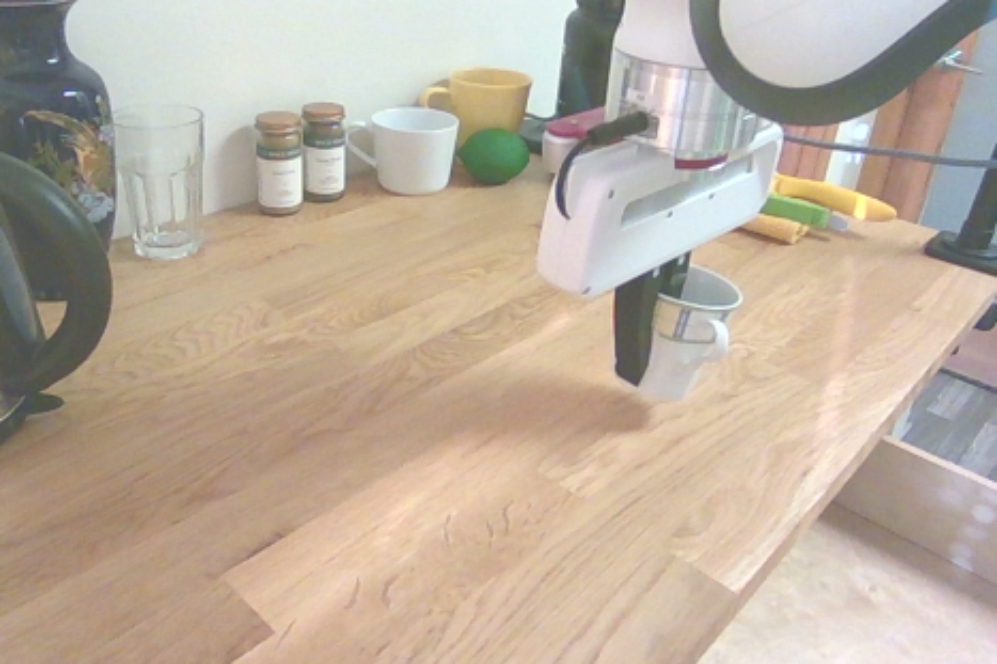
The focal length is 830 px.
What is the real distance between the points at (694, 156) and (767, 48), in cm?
15.3
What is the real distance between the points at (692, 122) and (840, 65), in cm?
13.7
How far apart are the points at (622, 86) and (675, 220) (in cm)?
9.0
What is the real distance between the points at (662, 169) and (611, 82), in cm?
5.9
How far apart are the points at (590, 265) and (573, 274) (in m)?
0.010
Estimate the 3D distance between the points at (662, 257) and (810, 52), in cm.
21.9
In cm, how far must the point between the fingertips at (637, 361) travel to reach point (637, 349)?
2.4
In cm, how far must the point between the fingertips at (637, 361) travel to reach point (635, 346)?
2.4
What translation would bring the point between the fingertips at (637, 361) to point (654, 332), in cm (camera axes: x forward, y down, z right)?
-2.4, -2.3, 0.5
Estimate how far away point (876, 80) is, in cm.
31.5
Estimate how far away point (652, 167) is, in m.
0.461
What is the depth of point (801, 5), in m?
0.310
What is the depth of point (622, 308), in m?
0.546
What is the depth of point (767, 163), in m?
0.548
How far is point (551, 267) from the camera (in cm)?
46.8
